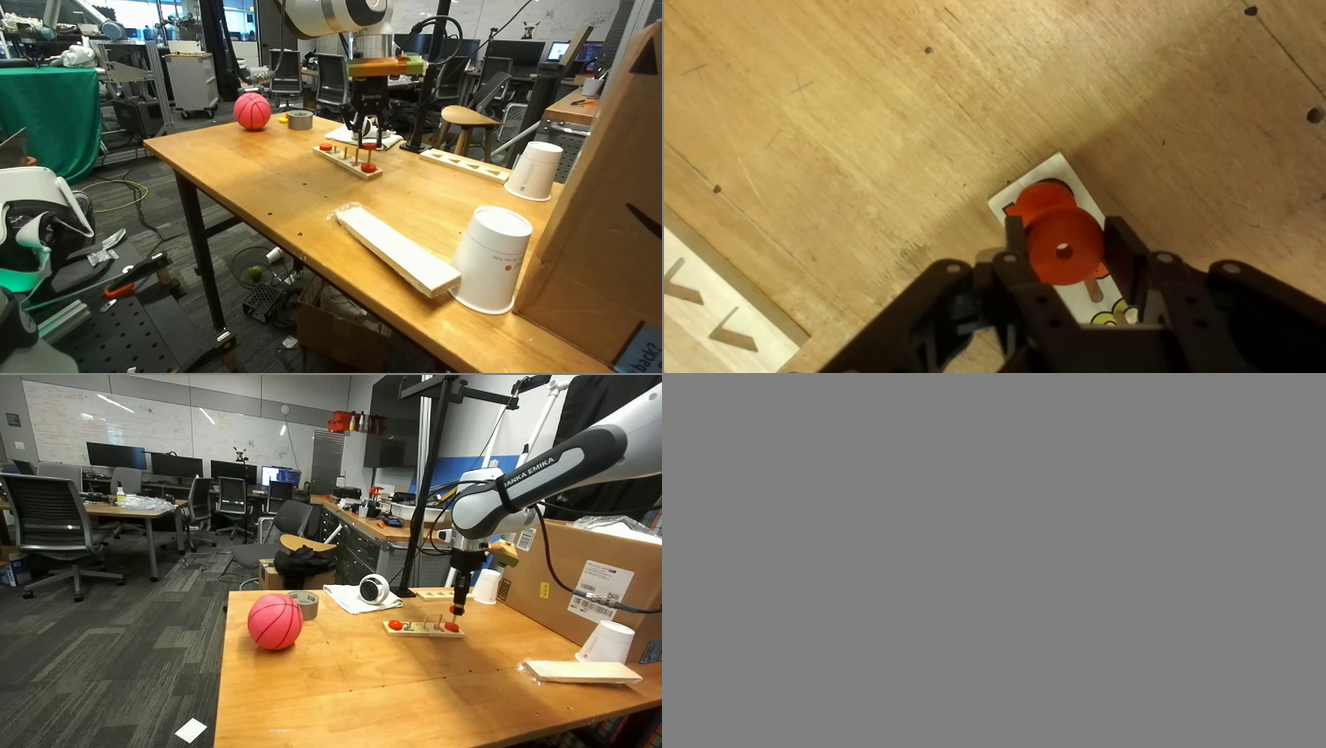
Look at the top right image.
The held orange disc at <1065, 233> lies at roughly 6in from the camera.
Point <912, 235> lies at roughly 10in from the camera.
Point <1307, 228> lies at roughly 9in from the camera.
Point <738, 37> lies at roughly 9in from the camera.
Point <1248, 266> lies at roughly 5in from the camera.
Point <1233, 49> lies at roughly 8in from the camera.
